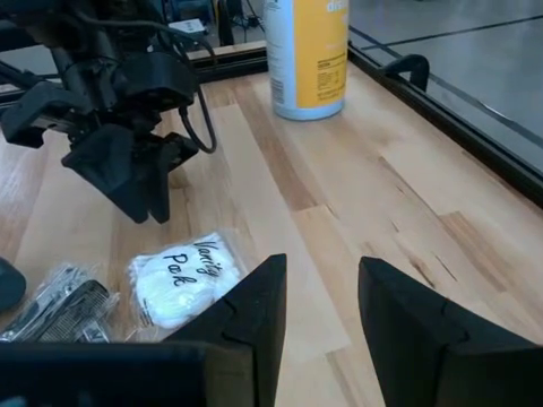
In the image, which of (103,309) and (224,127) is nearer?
(103,309)

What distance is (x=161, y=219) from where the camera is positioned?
0.340 meters

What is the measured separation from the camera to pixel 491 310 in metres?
0.266

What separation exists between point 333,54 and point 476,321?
0.450m

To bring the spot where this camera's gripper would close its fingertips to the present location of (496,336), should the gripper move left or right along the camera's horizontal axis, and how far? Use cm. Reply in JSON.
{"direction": "right", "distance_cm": 2.2}

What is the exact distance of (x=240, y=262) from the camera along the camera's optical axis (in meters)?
0.327

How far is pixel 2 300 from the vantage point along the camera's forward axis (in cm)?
29.1

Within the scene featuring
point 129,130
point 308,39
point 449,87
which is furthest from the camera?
point 449,87

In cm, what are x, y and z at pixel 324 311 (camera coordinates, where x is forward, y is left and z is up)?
(28.1, -4.1, -8.3)

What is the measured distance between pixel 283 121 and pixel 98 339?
1.170ft

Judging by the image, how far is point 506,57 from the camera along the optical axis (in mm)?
2877

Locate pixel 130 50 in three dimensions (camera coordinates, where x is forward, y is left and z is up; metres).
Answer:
(0.360, 0.135, 0.148)

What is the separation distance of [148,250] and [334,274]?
0.568 ft

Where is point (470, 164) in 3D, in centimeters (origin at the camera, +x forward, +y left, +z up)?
(40.3, -22.3, 4.4)

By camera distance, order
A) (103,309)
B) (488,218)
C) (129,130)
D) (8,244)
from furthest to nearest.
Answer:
1. (8,244)
2. (488,218)
3. (129,130)
4. (103,309)

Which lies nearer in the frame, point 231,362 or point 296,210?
point 231,362

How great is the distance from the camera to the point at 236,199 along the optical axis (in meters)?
0.395

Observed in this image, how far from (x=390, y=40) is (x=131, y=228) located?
141.78 inches

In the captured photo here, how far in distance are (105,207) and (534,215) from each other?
43.2 centimetres

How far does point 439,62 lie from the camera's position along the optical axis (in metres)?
2.895

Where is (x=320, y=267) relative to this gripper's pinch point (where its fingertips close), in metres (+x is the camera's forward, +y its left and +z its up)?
(0.205, -0.027, -0.035)

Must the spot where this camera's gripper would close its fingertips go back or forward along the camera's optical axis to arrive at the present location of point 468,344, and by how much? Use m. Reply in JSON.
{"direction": "back", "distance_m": 0.052}

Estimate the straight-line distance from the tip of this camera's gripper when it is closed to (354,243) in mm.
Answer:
230

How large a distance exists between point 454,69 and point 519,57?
602 mm

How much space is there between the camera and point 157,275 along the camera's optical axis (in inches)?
11.58

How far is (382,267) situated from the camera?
93 mm
